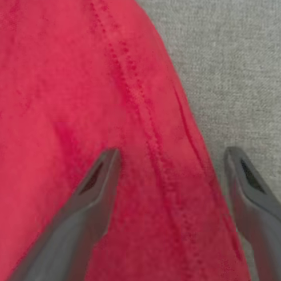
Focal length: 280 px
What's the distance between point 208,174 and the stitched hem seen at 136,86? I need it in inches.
about 1.8 inches
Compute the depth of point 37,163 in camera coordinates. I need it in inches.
about 4.4 inches
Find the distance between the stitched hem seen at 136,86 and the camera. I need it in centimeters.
about 11.1 centimeters
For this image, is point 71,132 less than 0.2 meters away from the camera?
yes
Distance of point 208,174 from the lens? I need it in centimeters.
about 9.8 centimeters
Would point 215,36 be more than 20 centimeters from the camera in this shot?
no
